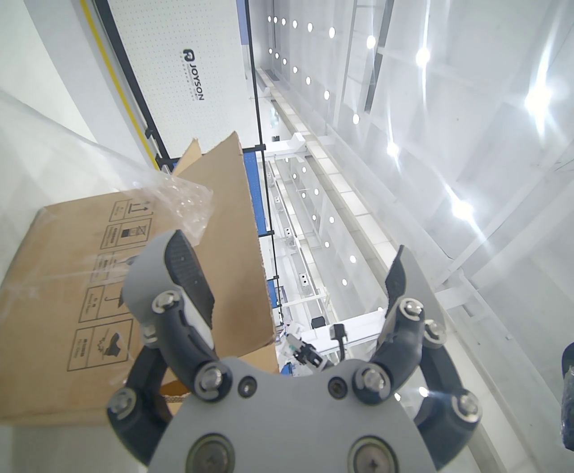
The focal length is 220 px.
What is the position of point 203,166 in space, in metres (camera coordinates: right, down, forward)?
(-0.100, -0.079, 0.239)

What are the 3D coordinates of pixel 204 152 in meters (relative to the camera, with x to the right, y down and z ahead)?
(-0.956, -0.910, 2.298)

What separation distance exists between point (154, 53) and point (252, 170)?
1331 mm

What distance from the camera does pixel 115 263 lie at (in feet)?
0.66

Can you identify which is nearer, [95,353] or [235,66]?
[95,353]

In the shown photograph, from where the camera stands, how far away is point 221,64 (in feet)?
5.81

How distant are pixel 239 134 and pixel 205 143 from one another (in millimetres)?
369

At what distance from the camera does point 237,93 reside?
1.97 meters

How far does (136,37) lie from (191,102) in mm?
579

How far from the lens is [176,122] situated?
2014mm

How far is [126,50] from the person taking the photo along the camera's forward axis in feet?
5.04

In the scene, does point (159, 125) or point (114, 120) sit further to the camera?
point (159, 125)

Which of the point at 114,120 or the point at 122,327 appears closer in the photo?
the point at 122,327

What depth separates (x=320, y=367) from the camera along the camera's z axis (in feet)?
1.74

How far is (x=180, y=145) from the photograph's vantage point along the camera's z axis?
2.17 m

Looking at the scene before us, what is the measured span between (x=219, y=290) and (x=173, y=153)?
8.406ft

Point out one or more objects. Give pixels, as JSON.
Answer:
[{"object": "film", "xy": [179, 202]}]

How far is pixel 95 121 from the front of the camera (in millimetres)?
1299
